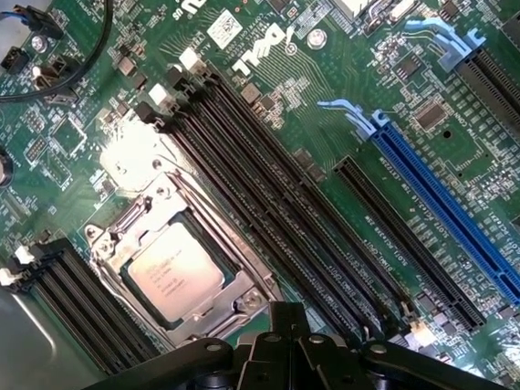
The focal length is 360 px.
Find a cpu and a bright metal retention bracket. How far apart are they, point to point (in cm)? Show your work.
Cpu: pixel (171, 272), depth ~ 17.9 cm
Bright metal retention bracket: pixel (157, 197), depth ~ 17.6 cm
Difference across the image ~ 3.8 cm
Depth difference = 17.9 - 17.6 = 0.3 cm
Distance = sqrt(difference across the image**2 + depth difference**2) = sqrt(3.8**2 + 0.3**2) = 3.8 cm
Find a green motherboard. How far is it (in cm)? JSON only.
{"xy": [265, 108], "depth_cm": 16.1}
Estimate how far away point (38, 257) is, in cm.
18.4
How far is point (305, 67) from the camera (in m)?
0.154
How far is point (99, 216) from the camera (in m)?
0.193
